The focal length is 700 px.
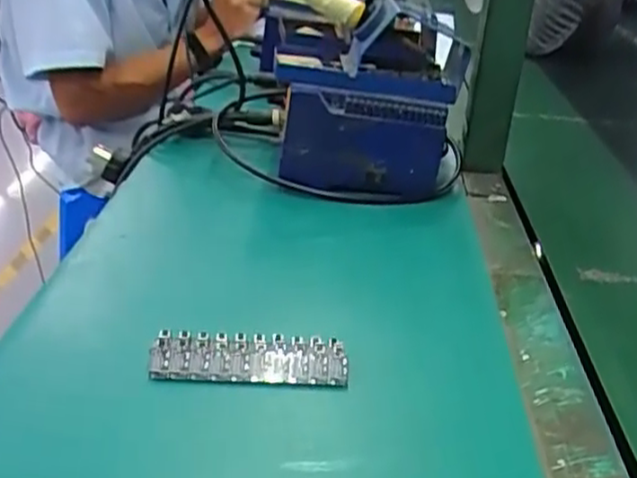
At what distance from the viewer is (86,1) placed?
93.6 centimetres

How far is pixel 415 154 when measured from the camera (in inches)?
24.25

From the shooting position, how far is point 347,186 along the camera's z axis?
0.637 metres

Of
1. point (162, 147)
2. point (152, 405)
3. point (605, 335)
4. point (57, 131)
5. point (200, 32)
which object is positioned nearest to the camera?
point (152, 405)

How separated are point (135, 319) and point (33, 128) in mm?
952

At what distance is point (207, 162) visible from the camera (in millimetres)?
648

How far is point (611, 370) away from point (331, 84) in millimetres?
334

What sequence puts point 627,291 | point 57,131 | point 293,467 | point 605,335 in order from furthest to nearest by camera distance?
point 57,131, point 627,291, point 605,335, point 293,467

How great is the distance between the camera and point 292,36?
63.6 centimetres

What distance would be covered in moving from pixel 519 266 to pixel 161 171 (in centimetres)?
33.4

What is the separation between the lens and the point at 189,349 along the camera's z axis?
39.8 cm

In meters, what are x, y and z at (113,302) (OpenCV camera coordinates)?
(-0.130, 0.040, 0.452)

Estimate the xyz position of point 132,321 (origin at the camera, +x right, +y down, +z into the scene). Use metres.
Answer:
(-0.115, 0.051, 0.439)

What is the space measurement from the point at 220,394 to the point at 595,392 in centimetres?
21.7

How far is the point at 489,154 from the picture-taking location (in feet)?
2.214

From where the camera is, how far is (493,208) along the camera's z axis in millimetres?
639

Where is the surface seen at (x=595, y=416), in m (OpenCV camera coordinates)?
(0.153, 0.098, 0.376)

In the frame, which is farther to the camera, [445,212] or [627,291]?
[445,212]

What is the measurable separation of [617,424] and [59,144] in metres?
1.070

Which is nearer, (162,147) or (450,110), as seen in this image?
(450,110)

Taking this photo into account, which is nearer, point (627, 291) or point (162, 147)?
point (627, 291)

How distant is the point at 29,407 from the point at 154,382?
6.5cm

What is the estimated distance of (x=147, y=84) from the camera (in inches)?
44.76
